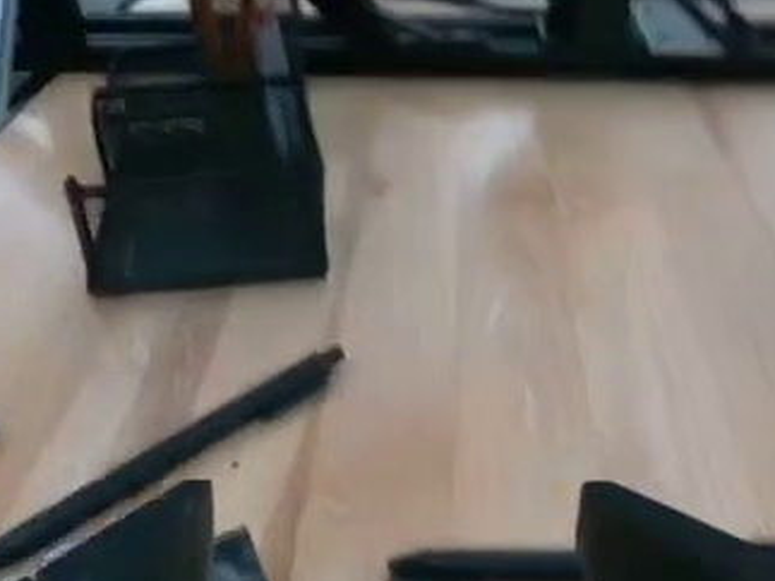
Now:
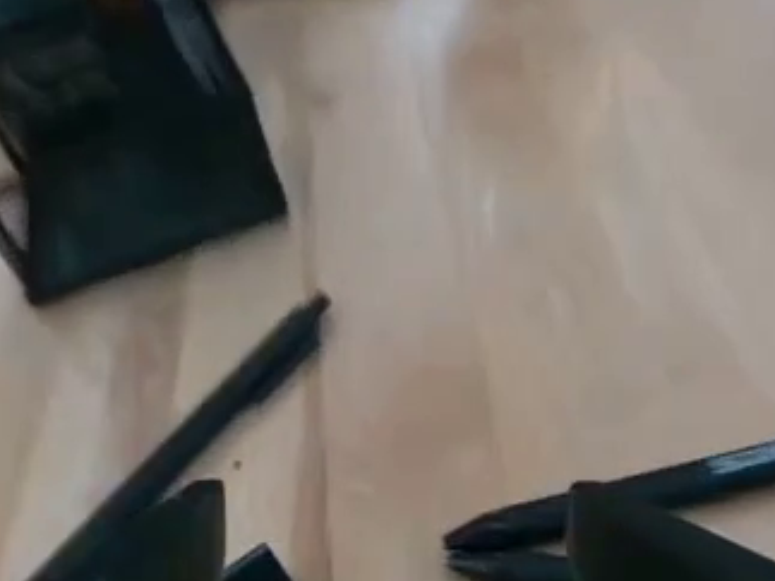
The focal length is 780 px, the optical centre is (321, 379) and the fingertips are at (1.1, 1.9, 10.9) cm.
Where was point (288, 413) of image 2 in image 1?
[288, 434]
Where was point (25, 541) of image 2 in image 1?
[43, 481]
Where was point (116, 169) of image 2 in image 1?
[187, 203]
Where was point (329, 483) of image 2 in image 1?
[308, 496]
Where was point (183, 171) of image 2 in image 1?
[247, 219]
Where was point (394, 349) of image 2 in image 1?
[387, 405]
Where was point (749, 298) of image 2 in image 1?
[683, 434]
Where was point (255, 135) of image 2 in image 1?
[317, 206]
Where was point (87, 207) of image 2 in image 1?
[154, 228]
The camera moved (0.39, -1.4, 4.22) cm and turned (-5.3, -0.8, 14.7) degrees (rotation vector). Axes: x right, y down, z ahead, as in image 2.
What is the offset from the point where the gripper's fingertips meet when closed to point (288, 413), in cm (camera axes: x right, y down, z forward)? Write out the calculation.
Match in image 1: (288, 434)
Lens distortion: small
Corrected for the turn = (288, 434) rotated by (5.3, 0.8, -14.7) degrees = (305, 368)
Disparity in y = 368 - 413 = -45 px
Pixels from centre = 368 - 379 = -11 px
Depth = (focal length · move down - pixels from centre · move ahead) / disparity = (780 · (-1.4) - (-11) · 4.22) / (-45) = (-1092 - (-46.42)) / (-45) = -1045.58 / (-45) = 23.2 cm
Right of the camera = (x - centre x) · depth / focal length = (288 - 321) · 23.2 / 780 = -1.0 cm
Down from the camera = (y - centre y) · depth / focal length = (413 - 379) · 23.2 / 780 = 1.0 cm
From the fingertips = (right, down, depth) - fingertips = (-1.0, 1.0, 23.2) - (1.1, 1.9, 10.9) = (-2.1, -0.9, 12.3) cm
Would closing now pinch that exact spot? no
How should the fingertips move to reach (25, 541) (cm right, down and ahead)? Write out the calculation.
Match in image 1: (43, 481)
Lens distortion: small
Corrected for the turn = (43, 481) rotated by (5.3, 0.8, -14.7) degrees = (84, 473)
Disparity in y = 473 - 541 = -68 px
Pixels from centre = 473 - 379 = 94 px
Depth = (focal length · move down - pixels from centre · move ahead) / disparity = (780 · (-1.4) - 94 · 4.22) / (-68) = (-1092 - 396.68) / (-68) = -1488.68 / (-68) = 21.9 cm
Right of the camera = (x - centre x) · depth / focal length = (25 - 321) · 21.9 / 780 = -8.3 cm
Down from the camera = (y - centre y) · depth / focal length = (541 - 379) · 21.9 / 780 = 4.5 cm
From the fingertips = (right, down, depth) - fingertips = (-8.3, 4.5, 21.9) - (1.1, 1.9, 10.9) = (-9.4, 2.6, 11.0) cm
Would closing now pinch that exact spot? no
